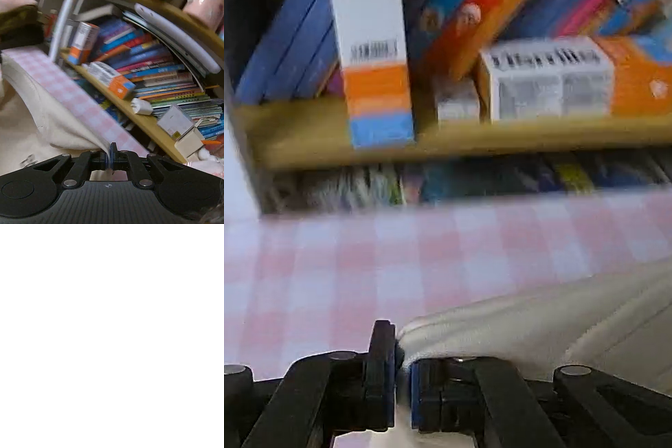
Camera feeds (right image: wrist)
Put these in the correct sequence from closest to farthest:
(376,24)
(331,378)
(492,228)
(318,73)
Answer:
(331,378) < (376,24) < (492,228) < (318,73)

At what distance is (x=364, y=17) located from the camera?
0.881 feet

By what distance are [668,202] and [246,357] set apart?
0.280 meters

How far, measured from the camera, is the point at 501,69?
31.6 centimetres

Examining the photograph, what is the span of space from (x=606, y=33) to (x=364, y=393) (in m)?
0.342

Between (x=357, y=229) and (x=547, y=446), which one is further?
(x=357, y=229)

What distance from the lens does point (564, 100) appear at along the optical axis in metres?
0.331

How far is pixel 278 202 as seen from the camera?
0.350m

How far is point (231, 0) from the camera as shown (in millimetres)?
304

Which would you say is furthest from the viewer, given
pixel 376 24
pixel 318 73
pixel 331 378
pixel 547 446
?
pixel 318 73

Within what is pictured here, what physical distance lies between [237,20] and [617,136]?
0.282m

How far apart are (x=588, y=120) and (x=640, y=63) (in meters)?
0.055

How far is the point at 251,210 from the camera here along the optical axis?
33.3cm

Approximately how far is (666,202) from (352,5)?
237mm

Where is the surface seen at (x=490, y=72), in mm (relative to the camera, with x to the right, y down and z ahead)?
(28, -97, 317)

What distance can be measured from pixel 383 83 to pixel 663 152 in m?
0.297

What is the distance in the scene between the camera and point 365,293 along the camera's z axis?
0.283m

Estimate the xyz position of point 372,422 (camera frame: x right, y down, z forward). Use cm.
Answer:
(-1.5, 4.0, 9.7)

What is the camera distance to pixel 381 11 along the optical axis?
0.268 m

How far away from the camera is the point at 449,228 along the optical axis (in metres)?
0.320

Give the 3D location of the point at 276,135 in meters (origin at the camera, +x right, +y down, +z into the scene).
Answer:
(-0.121, -0.063, 0.344)

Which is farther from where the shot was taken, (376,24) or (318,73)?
(318,73)

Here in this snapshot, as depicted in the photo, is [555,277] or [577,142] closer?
[555,277]
